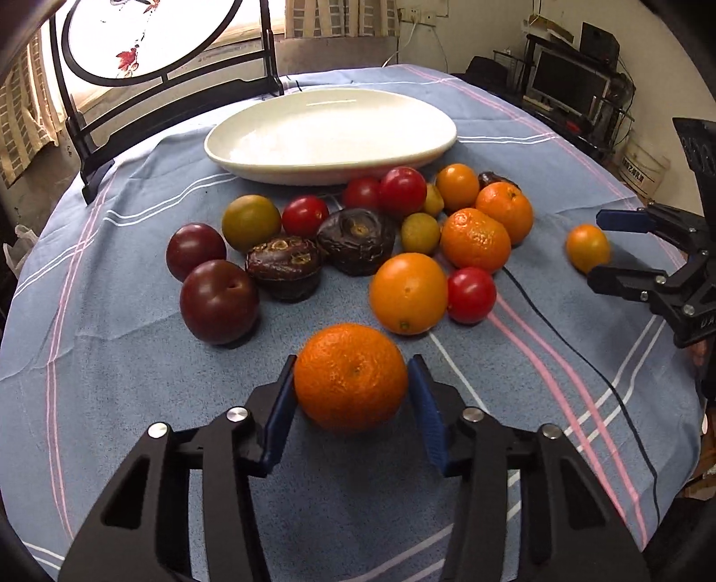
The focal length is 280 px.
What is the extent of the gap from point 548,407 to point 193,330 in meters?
0.183

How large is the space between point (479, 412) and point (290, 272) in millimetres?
105

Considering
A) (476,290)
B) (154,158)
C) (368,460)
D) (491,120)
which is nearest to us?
(368,460)

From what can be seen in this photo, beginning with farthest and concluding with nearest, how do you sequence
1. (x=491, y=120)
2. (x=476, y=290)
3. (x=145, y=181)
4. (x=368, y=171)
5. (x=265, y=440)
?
(x=491, y=120) → (x=145, y=181) → (x=368, y=171) → (x=476, y=290) → (x=265, y=440)

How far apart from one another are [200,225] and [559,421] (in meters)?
0.231

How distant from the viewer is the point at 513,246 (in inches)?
6.84

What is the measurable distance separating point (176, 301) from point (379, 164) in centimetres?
15.9

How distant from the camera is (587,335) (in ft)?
0.428

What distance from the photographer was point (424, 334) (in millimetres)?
136

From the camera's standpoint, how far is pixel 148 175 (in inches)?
9.85

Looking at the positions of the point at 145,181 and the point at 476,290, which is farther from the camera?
the point at 145,181

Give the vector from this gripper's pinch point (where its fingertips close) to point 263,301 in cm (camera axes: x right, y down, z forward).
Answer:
(-5.1, -3.1, 1.8)

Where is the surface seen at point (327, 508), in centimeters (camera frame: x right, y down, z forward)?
(-1.1, 8.9, 8.8)

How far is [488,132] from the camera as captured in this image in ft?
1.013

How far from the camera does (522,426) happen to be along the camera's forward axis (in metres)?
0.104

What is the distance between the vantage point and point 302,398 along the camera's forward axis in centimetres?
9.4

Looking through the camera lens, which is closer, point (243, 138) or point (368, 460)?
point (368, 460)

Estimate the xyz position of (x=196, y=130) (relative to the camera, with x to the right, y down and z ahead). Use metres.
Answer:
(-0.254, -0.265, 0.332)

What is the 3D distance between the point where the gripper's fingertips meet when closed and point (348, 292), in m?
0.043

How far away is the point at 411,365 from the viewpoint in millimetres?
110

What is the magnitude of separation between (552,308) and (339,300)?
13.6 cm

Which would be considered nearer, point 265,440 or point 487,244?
point 265,440

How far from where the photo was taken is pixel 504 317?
141 millimetres

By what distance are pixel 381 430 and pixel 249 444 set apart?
0.204 feet

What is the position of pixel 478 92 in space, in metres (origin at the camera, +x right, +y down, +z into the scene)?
(0.262, -0.426, 0.419)

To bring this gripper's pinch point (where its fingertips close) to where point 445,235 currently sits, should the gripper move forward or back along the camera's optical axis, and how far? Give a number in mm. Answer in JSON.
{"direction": "forward", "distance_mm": 19}

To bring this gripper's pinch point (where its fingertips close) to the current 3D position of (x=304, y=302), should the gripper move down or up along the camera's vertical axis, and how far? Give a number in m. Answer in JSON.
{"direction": "up", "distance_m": 0.030}
